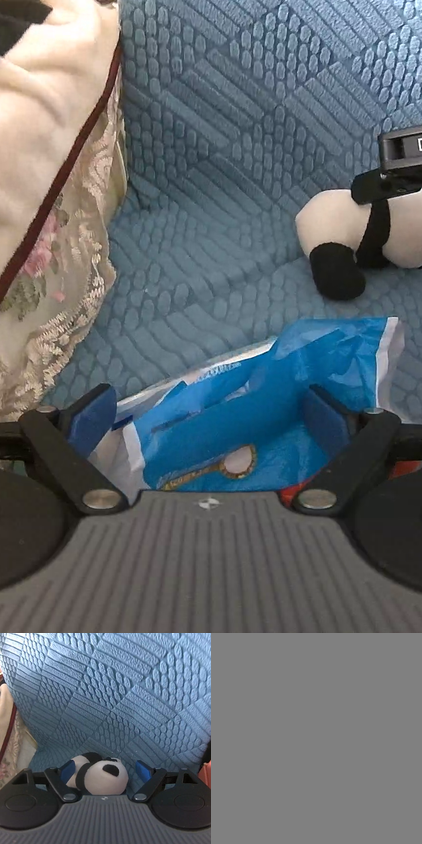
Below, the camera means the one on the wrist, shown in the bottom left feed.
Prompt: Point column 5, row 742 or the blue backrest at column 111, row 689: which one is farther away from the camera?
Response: Point column 5, row 742

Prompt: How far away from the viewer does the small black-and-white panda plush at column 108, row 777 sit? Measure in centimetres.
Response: About 11.9 cm

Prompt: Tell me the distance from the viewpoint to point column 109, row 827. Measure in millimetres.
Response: About 38 mm

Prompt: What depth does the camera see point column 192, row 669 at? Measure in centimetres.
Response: About 7.6 cm

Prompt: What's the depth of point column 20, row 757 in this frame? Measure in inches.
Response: About 8.9 in

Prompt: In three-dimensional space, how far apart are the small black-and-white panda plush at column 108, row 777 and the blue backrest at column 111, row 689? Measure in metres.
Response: About 0.099 m

